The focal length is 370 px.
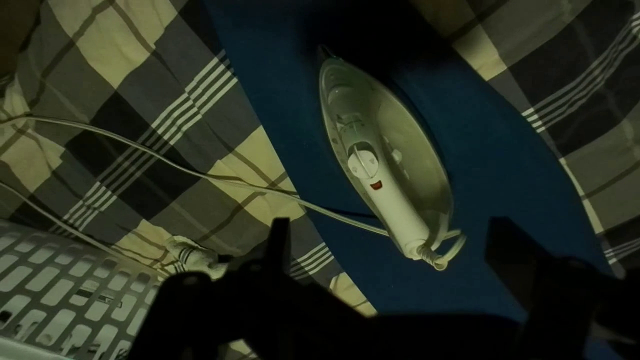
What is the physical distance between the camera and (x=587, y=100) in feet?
1.424

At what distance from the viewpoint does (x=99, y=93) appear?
0.490 m

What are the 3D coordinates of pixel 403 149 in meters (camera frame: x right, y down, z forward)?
(0.093, -0.038, 0.420)

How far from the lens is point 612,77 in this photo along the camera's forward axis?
0.421 m

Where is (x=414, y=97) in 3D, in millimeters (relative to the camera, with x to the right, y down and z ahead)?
(111, -102, 442)

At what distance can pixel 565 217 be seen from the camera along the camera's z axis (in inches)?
20.12

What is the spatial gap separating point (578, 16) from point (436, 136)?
0.625 ft

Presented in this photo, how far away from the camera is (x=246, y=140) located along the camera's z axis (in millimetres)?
501

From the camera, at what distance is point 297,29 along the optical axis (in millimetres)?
413

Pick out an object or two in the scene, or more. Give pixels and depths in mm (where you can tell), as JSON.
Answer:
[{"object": "round white control", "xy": [363, 164], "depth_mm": 334}, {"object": "iron", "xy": [425, 145], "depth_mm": 423}, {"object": "white cord", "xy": [240, 184]}]

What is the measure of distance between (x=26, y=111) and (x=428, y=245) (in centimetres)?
58.7

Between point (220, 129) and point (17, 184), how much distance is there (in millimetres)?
396

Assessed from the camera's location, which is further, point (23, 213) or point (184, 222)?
point (23, 213)

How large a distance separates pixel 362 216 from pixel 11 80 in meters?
0.565

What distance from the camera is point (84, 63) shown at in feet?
1.565

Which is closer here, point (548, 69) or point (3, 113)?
point (548, 69)

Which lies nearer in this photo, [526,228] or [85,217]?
[526,228]

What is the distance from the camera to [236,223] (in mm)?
593
